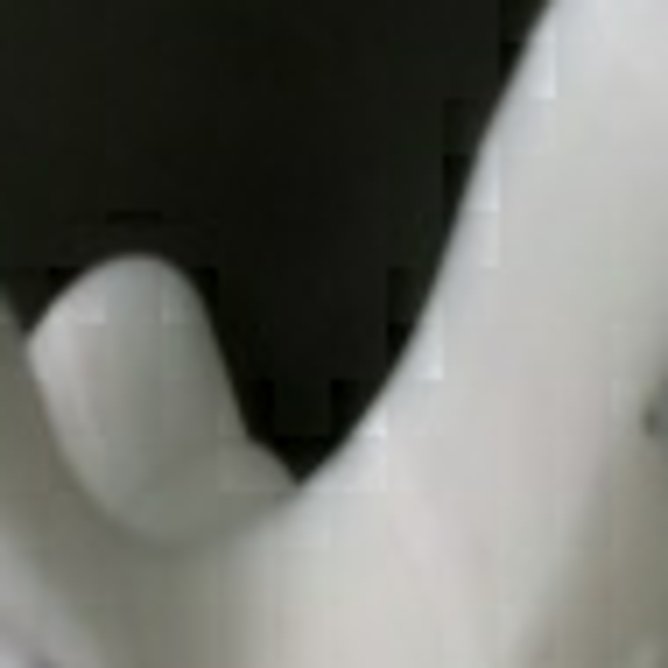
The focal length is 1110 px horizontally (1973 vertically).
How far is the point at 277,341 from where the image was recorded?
10.7 centimetres

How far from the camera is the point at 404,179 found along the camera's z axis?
108mm

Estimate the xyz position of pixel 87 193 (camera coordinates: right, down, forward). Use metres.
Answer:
(-0.022, -0.007, 0.099)

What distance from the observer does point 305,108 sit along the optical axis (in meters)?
0.103

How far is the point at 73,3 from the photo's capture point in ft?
0.312

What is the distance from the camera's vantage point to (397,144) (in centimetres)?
10.7

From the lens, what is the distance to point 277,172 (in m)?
0.104

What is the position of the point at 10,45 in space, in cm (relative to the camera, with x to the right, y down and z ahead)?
(-2.8, -1.4, 9.4)

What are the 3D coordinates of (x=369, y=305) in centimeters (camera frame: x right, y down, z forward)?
(0.3, -0.2, 10.9)

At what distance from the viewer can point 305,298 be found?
107mm

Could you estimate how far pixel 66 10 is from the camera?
0.312 feet

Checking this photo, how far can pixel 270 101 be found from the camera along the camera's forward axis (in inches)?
4.03
